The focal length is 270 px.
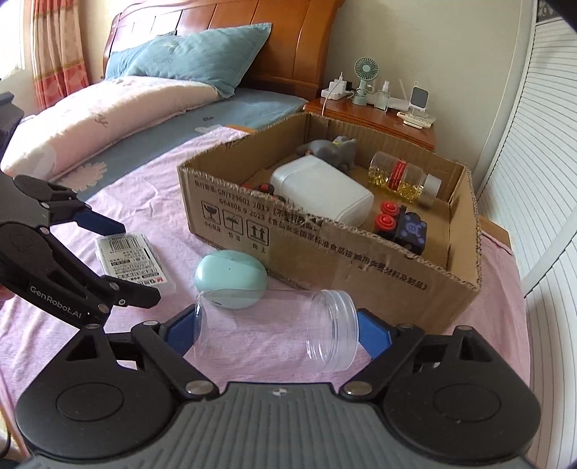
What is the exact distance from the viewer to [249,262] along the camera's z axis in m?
0.22

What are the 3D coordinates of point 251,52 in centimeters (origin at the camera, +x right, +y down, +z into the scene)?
(-11.3, -80.6, 89.4)

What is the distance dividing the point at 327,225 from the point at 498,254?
0.29m

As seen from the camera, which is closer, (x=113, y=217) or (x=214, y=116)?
(x=113, y=217)

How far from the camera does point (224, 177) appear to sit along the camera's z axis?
274 millimetres

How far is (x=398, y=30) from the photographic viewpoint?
0.78 metres

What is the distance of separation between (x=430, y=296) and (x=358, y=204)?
10.5 centimetres

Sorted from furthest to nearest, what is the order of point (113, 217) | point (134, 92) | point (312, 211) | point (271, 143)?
point (134, 92)
point (271, 143)
point (113, 217)
point (312, 211)

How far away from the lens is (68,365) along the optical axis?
0.171 feet

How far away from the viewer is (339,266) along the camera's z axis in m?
0.18

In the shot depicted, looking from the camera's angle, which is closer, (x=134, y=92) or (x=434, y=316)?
(x=434, y=316)

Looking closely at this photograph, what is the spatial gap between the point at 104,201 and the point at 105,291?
22.6 cm

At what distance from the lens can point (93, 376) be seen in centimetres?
5.1

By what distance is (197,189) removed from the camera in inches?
8.41

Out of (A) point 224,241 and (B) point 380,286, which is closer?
(B) point 380,286

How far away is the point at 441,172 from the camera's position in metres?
0.31

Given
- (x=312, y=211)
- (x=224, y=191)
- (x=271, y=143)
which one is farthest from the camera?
(x=271, y=143)

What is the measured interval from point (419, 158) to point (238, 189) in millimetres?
270

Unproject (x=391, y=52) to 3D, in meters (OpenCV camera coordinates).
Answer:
(0.492, -0.848, 0.863)

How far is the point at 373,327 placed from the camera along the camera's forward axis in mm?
112

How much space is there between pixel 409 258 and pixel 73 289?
0.19 meters

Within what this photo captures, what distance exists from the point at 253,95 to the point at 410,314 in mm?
1038

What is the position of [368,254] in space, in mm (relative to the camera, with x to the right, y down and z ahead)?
(57, 5, 163)
